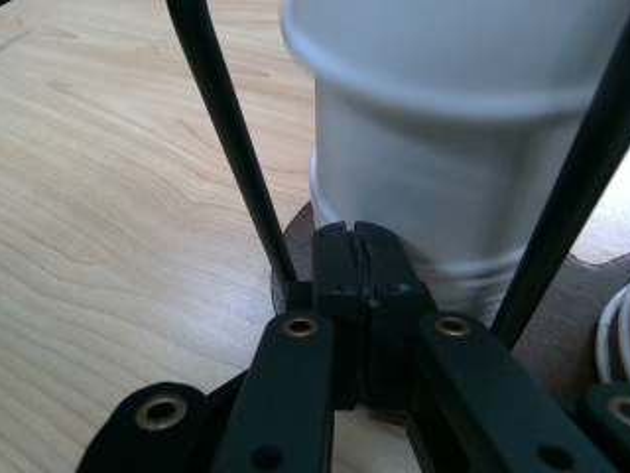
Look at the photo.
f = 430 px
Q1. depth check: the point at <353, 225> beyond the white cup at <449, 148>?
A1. Yes

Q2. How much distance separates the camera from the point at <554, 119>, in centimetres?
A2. About 6.2 cm

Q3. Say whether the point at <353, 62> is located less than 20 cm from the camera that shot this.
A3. Yes

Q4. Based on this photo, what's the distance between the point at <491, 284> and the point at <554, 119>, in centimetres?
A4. About 4.1 cm

